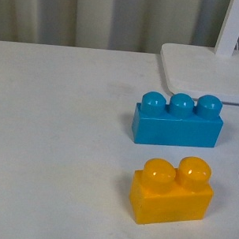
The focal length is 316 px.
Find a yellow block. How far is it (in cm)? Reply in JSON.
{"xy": [171, 189], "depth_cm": 26.7}
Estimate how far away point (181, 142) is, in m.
0.373
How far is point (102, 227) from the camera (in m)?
0.279
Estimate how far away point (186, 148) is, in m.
0.374
